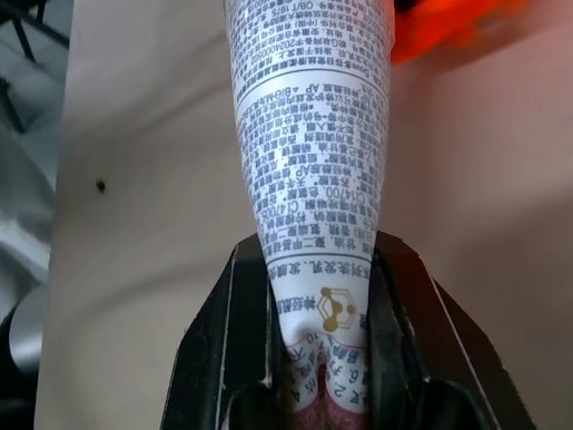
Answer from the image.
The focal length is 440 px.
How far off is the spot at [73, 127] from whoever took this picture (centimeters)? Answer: Looks like 21.7 centimeters.
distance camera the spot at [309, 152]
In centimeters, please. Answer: Roughly 6.8 centimeters from the viewpoint.
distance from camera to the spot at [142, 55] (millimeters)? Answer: It's roughly 227 millimeters from the lens.
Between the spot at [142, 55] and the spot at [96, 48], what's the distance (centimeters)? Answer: Best guess: 4.5 centimeters.
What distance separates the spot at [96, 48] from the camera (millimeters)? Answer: It's roughly 250 millimeters from the lens.
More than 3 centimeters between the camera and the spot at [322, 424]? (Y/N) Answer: Y.
